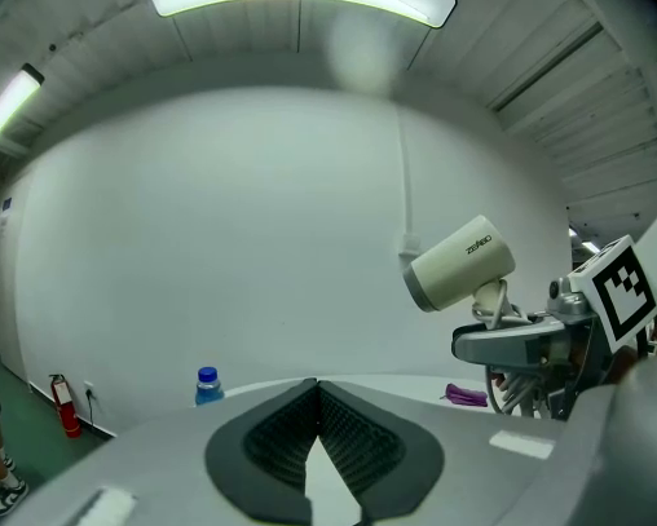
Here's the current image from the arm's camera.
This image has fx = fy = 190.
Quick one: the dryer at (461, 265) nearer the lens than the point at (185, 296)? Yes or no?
Yes.
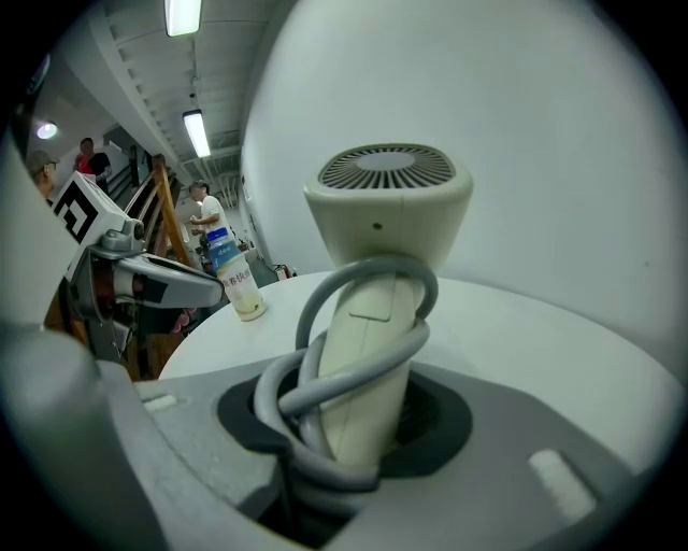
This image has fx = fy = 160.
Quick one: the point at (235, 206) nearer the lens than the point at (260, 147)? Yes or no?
No.
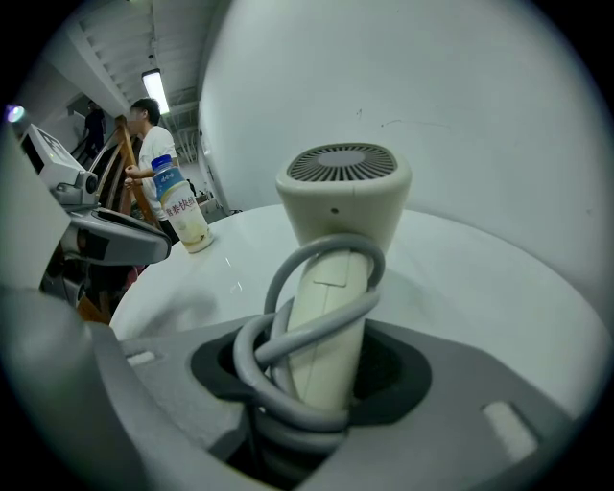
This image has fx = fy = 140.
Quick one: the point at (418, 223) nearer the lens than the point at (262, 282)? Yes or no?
No.
